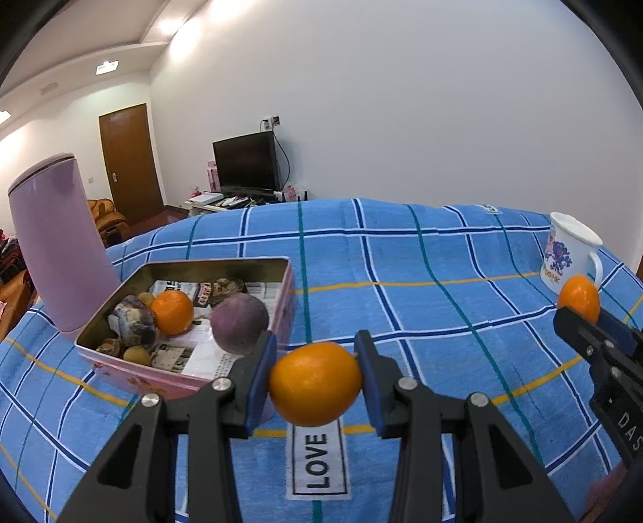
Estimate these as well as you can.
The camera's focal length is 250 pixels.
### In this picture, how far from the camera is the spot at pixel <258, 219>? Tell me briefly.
Depth: 1.1 ft.

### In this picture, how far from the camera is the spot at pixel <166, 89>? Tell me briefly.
Depth: 7.4 ft.

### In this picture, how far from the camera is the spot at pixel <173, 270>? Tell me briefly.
Depth: 0.9 ft.

